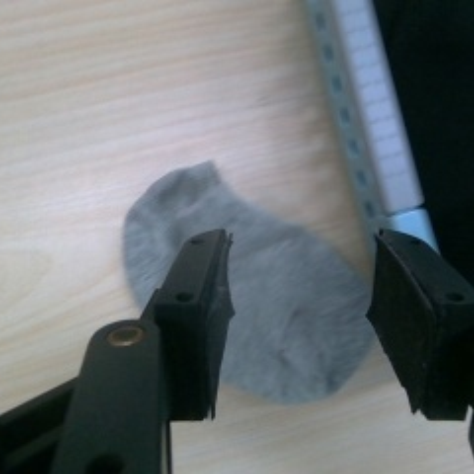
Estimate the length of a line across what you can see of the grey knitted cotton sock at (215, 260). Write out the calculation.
True size ≈ 13.5 cm
Opposite edges: (142, 196), (348, 376)
Size in pixels = sqrt((348 - 142)^2 + (376 - 196)^2) = 274 px
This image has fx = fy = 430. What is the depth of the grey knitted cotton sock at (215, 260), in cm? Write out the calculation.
Distance = focal length * true size / size in pixels = 430 * 13.5 / 274 = 21.2 cm
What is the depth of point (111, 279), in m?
0.206
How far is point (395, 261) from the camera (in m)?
0.091
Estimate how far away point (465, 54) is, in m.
0.210
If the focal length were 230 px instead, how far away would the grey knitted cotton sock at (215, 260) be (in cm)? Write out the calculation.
Distance = focal length * true size / size in pixels = 230 * 13.5 / 274 = 11.3 cm
